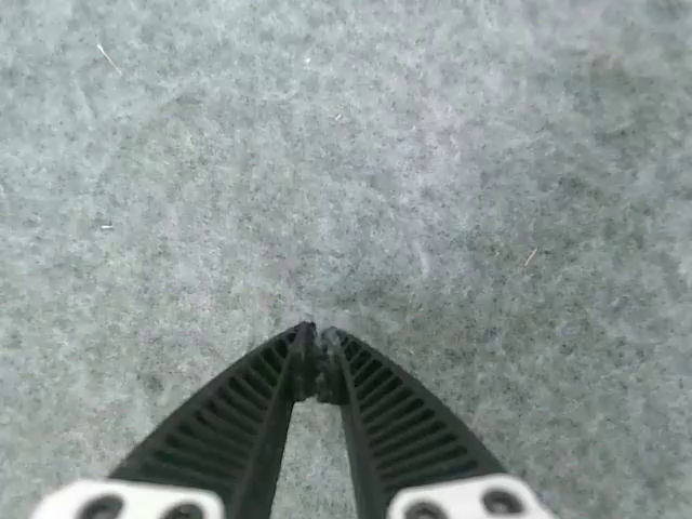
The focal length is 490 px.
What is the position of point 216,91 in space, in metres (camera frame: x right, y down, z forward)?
(-0.043, -0.052, 0.149)

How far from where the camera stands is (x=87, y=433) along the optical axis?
0.138 meters

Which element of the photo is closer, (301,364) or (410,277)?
(301,364)

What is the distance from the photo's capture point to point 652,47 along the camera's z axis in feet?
0.467

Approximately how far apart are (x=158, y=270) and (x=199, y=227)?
0.057 feet

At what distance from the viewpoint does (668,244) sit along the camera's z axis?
134mm

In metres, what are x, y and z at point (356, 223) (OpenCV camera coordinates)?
(0.000, -0.011, 0.140)

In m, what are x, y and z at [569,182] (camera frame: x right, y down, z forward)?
(0.060, -0.022, 0.138)

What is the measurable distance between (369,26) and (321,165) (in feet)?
0.151

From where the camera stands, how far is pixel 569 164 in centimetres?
13.9

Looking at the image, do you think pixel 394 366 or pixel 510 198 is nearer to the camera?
pixel 394 366

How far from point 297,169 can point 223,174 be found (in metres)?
0.022

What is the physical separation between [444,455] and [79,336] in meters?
0.112

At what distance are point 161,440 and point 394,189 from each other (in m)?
0.088

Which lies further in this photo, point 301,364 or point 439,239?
point 439,239

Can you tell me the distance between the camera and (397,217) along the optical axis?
14.0 cm

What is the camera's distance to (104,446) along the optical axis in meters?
0.138

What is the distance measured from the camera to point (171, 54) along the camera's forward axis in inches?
5.98

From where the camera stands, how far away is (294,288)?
0.457 feet

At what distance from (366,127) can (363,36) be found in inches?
1.14

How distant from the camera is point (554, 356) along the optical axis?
132 millimetres
